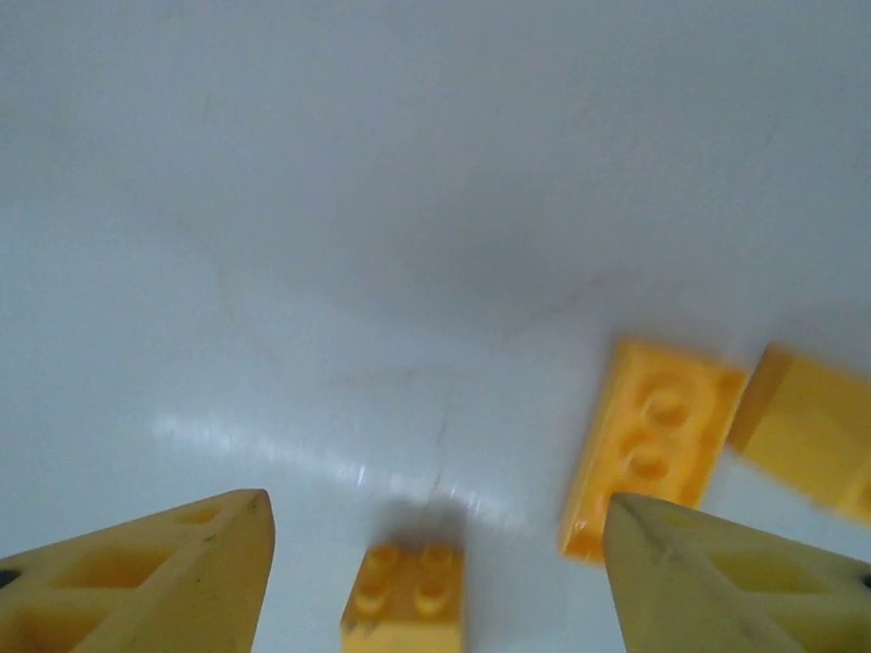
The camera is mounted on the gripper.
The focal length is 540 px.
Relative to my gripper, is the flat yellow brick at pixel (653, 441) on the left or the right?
right
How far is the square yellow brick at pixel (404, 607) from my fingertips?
0.063 m
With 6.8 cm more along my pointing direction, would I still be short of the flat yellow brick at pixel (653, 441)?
no
